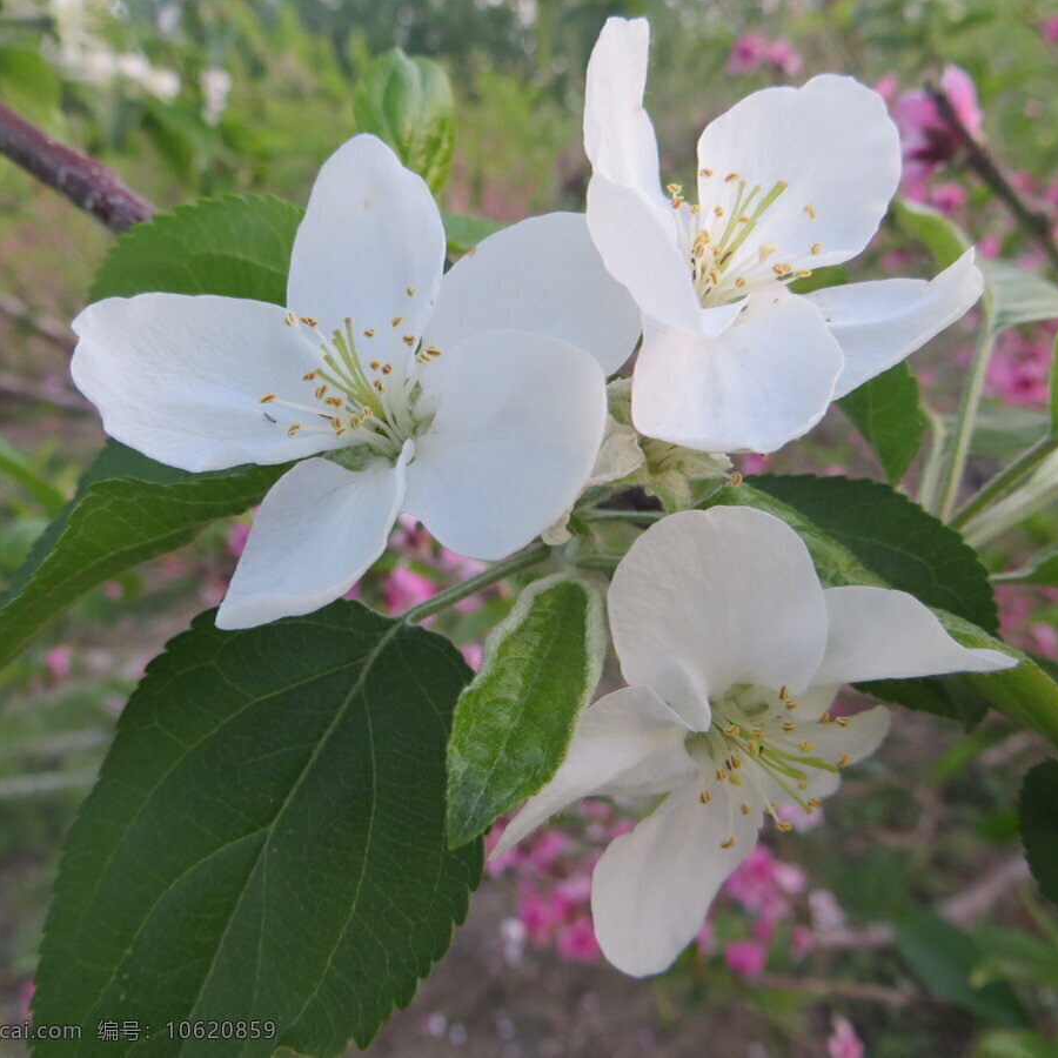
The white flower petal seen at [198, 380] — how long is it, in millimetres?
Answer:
About 20 mm
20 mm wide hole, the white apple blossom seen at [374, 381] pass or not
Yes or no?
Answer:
No
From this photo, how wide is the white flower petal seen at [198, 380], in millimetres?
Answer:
About 13 mm
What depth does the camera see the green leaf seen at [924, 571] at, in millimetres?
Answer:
About 94 mm
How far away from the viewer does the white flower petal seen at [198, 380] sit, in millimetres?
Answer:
About 91 mm
